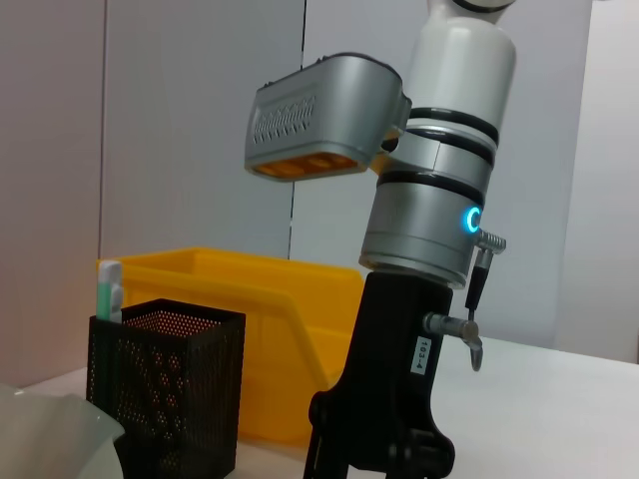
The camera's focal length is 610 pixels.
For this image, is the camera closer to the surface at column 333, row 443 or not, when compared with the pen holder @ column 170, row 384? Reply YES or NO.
YES
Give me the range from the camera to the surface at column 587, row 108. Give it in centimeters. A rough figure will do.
217 cm
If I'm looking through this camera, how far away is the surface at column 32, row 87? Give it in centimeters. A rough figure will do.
51 cm
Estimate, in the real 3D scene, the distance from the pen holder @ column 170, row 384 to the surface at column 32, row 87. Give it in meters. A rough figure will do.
0.30 m
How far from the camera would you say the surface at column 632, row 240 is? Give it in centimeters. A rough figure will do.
227 cm
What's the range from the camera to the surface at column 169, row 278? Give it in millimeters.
483 mm
